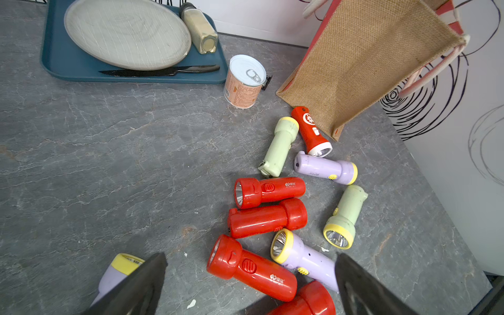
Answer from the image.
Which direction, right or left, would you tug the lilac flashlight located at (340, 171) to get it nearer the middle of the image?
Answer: left
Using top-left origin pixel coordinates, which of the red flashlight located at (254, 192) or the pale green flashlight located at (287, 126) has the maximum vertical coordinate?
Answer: the red flashlight
